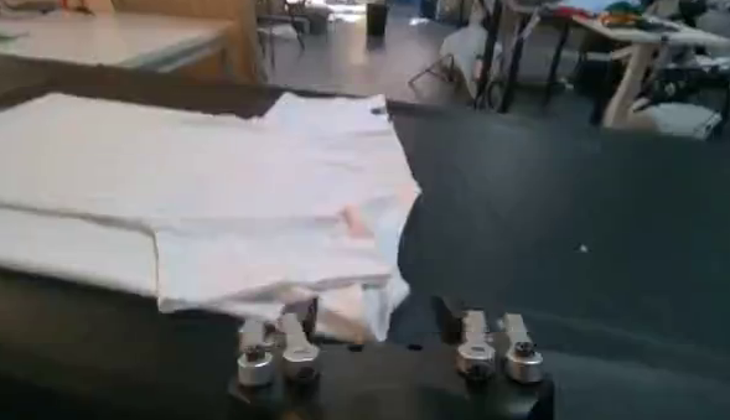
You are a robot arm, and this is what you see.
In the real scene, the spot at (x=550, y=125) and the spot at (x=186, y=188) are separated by 55.1 cm, point to point.
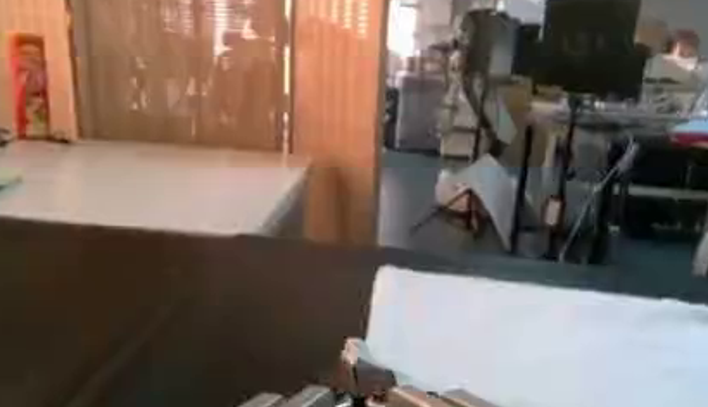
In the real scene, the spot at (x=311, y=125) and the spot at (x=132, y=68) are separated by 44.4 cm, point to point.
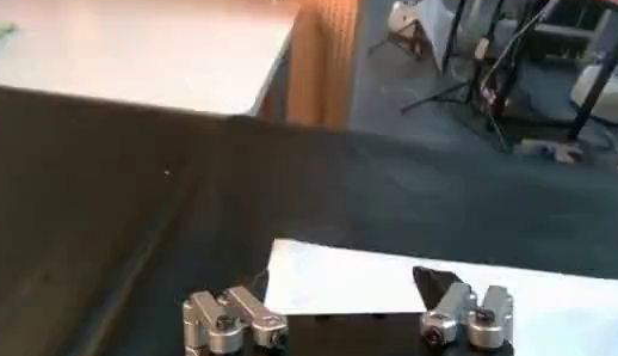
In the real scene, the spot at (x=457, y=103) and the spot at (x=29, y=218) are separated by 256.5 cm, point to point.
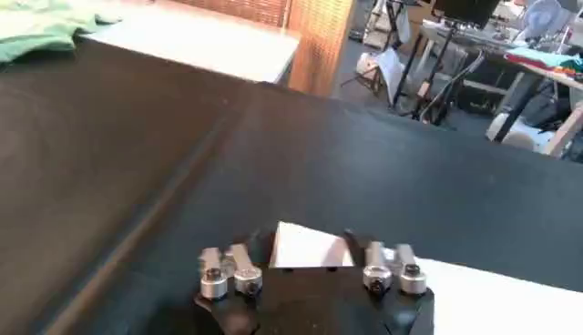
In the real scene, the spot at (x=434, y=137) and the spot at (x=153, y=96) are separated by 41.7 cm, point to point.
